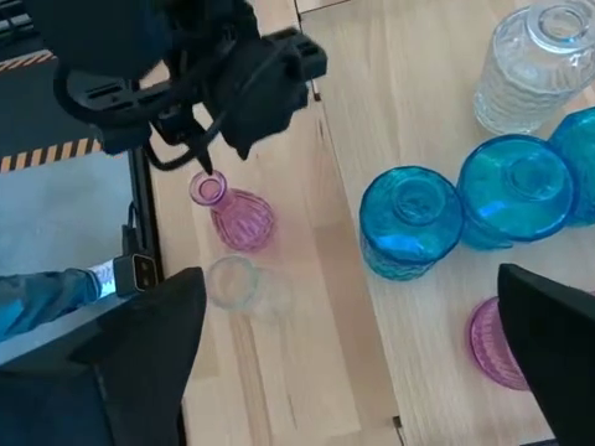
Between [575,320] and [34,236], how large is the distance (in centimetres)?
166.0

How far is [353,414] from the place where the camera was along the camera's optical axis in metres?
0.426

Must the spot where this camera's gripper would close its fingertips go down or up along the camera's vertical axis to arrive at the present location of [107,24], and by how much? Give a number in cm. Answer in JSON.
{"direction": "up", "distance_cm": 10.2}

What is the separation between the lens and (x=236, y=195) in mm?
410

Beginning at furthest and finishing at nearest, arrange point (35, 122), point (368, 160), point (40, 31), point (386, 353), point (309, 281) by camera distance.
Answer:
point (35, 122) → point (309, 281) → point (368, 160) → point (386, 353) → point (40, 31)

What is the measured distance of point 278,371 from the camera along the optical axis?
0.450 metres

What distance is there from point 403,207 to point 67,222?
1462mm

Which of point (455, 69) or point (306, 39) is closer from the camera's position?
point (306, 39)

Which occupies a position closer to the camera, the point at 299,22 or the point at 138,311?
the point at 138,311

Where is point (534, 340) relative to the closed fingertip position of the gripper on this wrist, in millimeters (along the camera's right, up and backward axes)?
(38, -8, 22)

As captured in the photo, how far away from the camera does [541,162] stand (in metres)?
0.232

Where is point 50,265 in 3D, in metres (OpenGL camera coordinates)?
(-0.838, -0.145, -1.380)

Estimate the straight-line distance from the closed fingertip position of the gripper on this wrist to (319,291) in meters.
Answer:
0.361

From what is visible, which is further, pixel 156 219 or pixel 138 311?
pixel 156 219

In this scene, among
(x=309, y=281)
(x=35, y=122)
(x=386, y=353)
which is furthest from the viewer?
(x=35, y=122)

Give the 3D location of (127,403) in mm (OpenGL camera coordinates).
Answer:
(-30, -32, -72)

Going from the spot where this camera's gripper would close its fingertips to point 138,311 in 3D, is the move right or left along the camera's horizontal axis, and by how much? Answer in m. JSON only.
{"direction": "left", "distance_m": 0.045}

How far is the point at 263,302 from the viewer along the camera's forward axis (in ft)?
1.549

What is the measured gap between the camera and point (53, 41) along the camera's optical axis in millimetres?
183

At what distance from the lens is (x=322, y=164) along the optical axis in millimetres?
504

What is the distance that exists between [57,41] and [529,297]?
210 millimetres

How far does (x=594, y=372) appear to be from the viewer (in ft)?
0.229

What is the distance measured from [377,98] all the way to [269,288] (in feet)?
0.807

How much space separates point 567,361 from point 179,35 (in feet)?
0.803

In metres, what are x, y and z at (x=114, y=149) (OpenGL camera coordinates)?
(-0.126, 0.051, -0.279)

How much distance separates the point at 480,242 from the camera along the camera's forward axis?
0.267 metres

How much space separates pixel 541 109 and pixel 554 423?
0.848 ft
